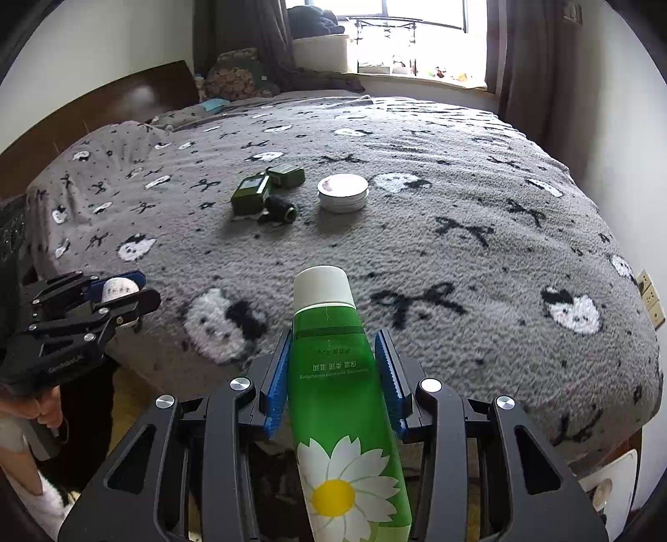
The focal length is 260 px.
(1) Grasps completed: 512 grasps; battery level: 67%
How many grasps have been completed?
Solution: 512 grasps have been completed.
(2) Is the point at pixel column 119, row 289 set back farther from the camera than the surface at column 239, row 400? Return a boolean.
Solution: true
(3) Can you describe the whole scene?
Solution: A black gripper with blue pads holds a green container with a white cap and a daisy design in a bedroom. Behind it is a bed with a grey, animal-patterned cover and a few small items lying on top. Another gripper is visible on the left, and a bright window with dark curtains is at the back.
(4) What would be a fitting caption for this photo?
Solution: A gripper holds a flower-decorated bottle in front of a bed with a patterned cover.
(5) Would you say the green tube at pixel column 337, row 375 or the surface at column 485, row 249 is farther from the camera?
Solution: surface at column 485, row 249
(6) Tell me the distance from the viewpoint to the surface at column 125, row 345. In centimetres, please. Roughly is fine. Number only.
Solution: 24
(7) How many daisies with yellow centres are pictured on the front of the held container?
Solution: There is one daisy on it.
